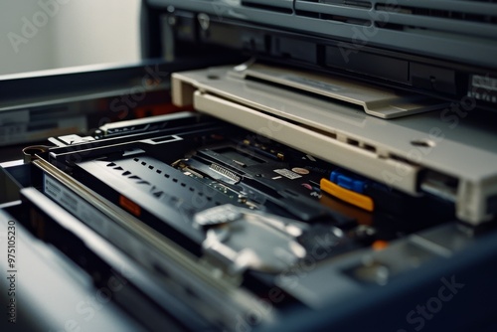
Query: How far from the camera would you say the silver metal part at <250, 240> is, in centimetres? Just the number.
Result: 70.6
Query: Please estimate how far the silver metal part at <250, 240> lies from the yellow component at <347, 195>. I need it in centimetres. Just the number.
Result: 10.9
Query: How far is the spot at pixel <152, 166> to the blue component at <348, 182>, in centimetres? Just the number.
Result: 15.1
Query: Tell me the distance between the spot at pixel <398, 209> and the spot at pixel <88, 112>. I need it in centimetres. Just the number.
Result: 34.1
Query: What's the depth of the blue component at <348, 182> in this frame, in centimetres? Just the number.
Result: 79.4
Query: How far from the camera would you say the yellow component at <347, 195> is, in centimetres? Just the number.
Result: 78.7
